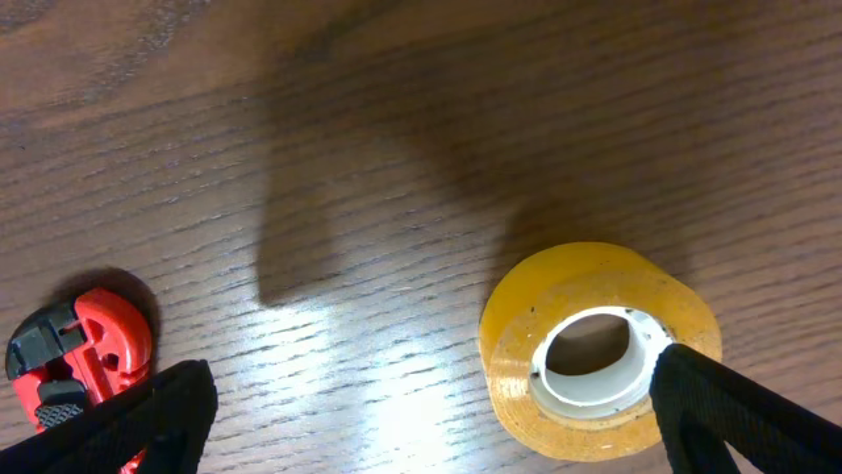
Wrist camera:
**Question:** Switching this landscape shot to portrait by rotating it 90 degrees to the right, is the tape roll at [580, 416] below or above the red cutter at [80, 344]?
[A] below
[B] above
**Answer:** [A]

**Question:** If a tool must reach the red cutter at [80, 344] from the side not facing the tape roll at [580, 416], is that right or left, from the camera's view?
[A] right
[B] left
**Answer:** [B]

